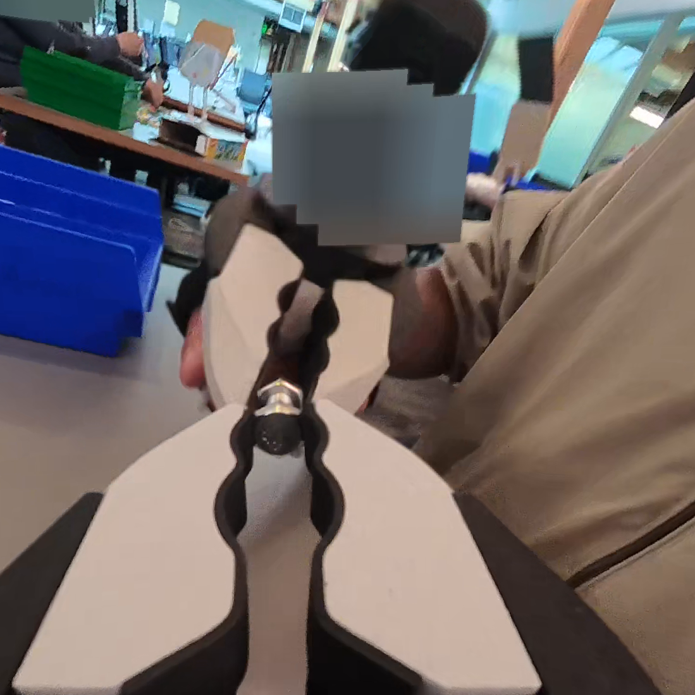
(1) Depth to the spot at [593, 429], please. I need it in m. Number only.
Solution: 0.320
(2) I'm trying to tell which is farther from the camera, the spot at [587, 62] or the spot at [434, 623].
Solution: spot at [587, 62]
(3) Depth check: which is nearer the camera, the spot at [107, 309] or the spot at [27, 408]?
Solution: spot at [27, 408]
